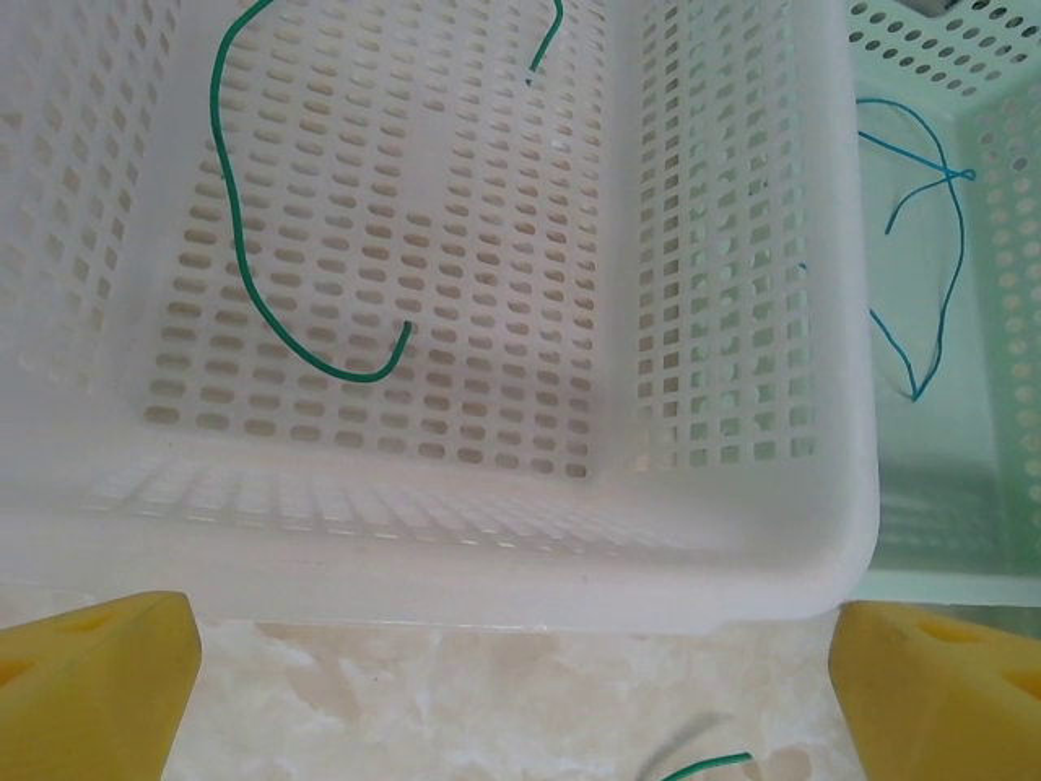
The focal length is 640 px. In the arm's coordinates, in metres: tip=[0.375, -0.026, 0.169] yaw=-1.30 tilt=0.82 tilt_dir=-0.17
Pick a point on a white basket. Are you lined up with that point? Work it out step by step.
White basket: at (615, 435)
Spot straight below the gripper: (420, 610)
Offset right in the picture ~ 0.111 m
Offset up in the picture ~ 0.065 m
Picture right, in the arm's axes = (cos(yaw), sin(yaw)) = (cos(-1.30), sin(-1.30)) = (0.267, -0.964)
Picture up, in the arm's axes = (-sin(yaw), cos(yaw)) = (0.964, 0.267)
Move = offset right * picture right + offset up * picture up = 0.111 * (0.267, -0.964) + 0.065 * (0.964, 0.267) = (0.092, -0.090) m
New position = tip + move = (0.375, -0.026) + (0.092, -0.090) = (0.467, -0.116) m
Distance to move = sqrt(0.092**2 + (-0.090)**2) = 0.129 m
Lined up (within 0.02 m)? 0.129 >= 0.02, so no
